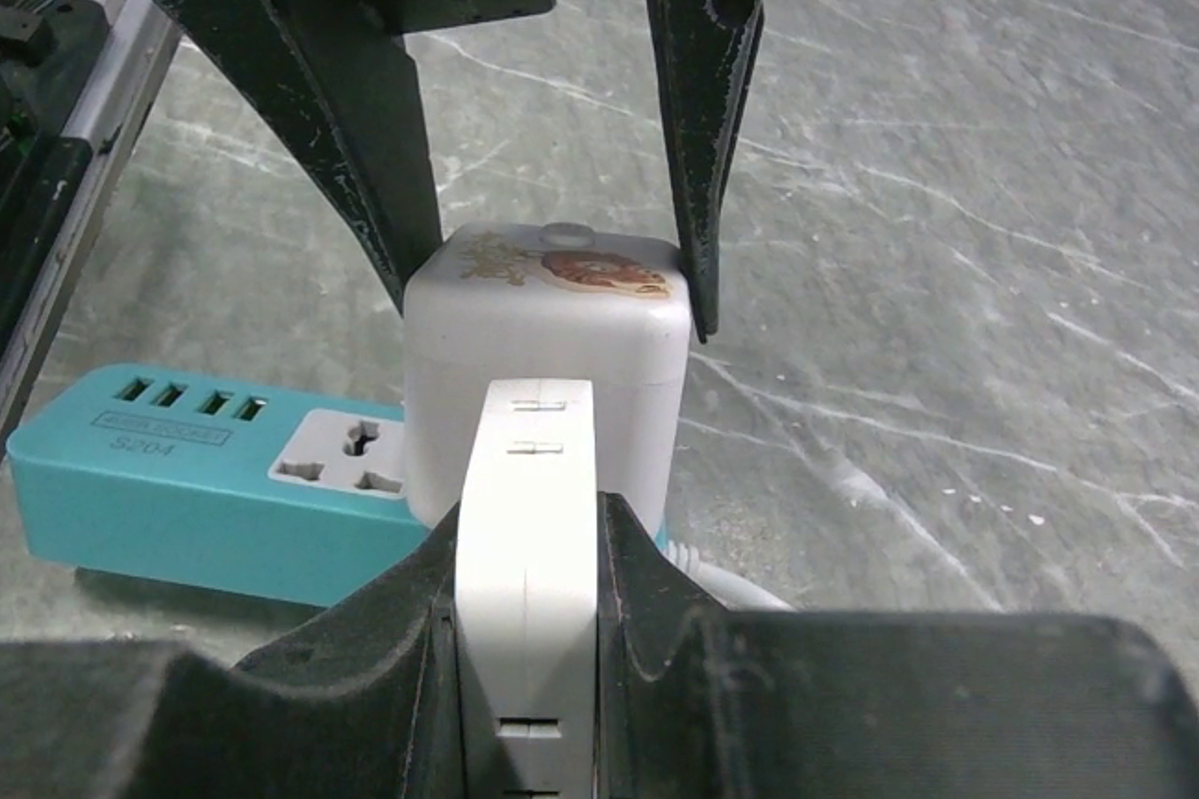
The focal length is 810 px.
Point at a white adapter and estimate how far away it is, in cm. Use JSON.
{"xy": [553, 299], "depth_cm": 15.2}
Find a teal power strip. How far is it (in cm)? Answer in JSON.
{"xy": [204, 481], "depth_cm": 18.7}
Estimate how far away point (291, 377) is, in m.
0.261
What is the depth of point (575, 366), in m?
0.154
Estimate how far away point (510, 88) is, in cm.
36.5
